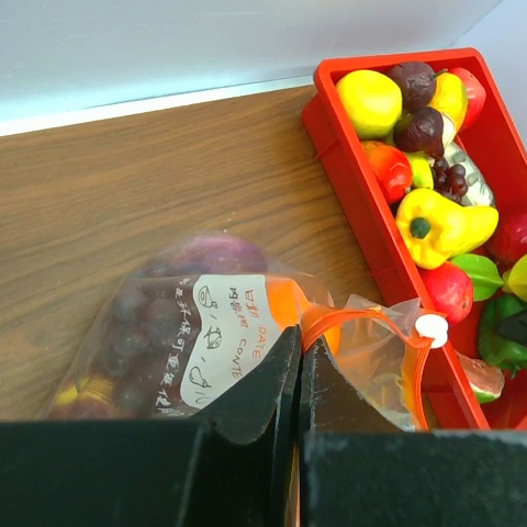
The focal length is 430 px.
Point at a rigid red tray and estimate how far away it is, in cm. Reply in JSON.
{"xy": [491, 142], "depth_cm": 59.1}
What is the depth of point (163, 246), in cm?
37.9
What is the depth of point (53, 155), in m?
0.35
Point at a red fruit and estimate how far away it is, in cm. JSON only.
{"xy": [449, 286], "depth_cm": 43.9}
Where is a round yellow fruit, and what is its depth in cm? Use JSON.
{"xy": [371, 98], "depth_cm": 42.7}
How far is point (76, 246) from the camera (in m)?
0.34
